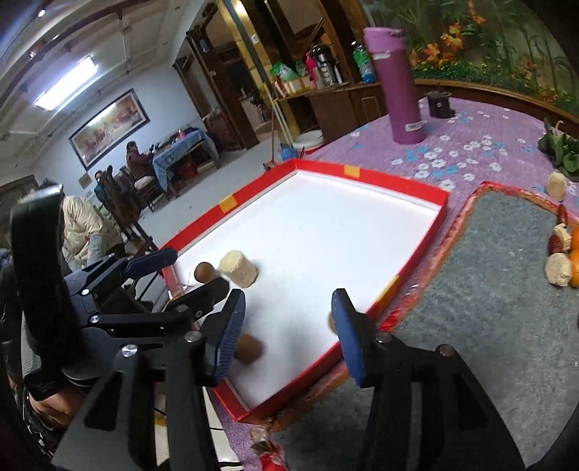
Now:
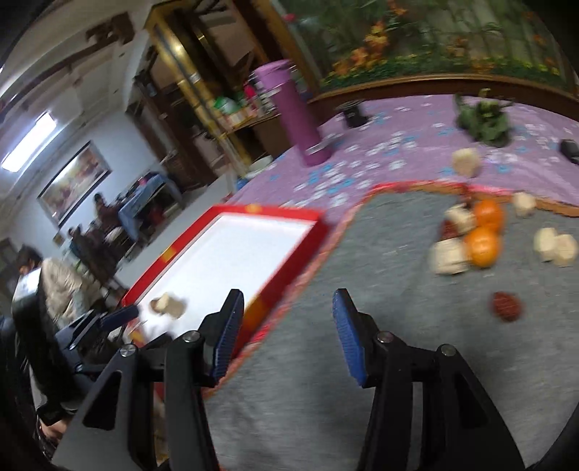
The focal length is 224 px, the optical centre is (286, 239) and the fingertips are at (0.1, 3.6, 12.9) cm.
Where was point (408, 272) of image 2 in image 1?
[529, 277]
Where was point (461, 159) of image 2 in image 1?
[554, 181]
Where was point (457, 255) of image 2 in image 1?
[567, 270]
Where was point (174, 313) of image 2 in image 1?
[245, 279]
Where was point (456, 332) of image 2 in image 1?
[559, 341]
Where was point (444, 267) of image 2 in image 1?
[559, 278]
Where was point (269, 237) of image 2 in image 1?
[370, 205]
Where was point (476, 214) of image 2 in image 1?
[573, 236]
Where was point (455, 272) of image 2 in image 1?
[561, 285]
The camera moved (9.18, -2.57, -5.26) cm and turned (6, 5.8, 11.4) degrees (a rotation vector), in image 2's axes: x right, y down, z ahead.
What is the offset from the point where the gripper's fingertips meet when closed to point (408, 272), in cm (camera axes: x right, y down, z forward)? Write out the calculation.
Same point in image 1: (529, 277)
Lens distortion: too large to triangulate
Estimated depth ≈ 17.1 cm
Right of the camera ≈ 10.5 cm
Down from the camera ≈ 2.9 cm
Offset = (right, down, depth) − fingertips = (10.5, 2.9, 17.1) − (0.1, 3.6, 12.9) = (10.4, -0.7, 4.2) cm
Between the fingers? no
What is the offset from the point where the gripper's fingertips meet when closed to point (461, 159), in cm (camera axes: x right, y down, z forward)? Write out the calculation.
Same point in image 1: (554, 181)
Lens distortion: too large to triangulate
Estimated depth ≈ 20.4 cm
Right of the camera ≈ 22.0 cm
Down from the camera ≈ -10.1 cm
Offset = (right, down, depth) − fingertips = (22.0, -10.1, 20.4) − (0.1, 3.6, 12.9) = (21.9, -13.7, 7.5) cm
Between the fingers? no
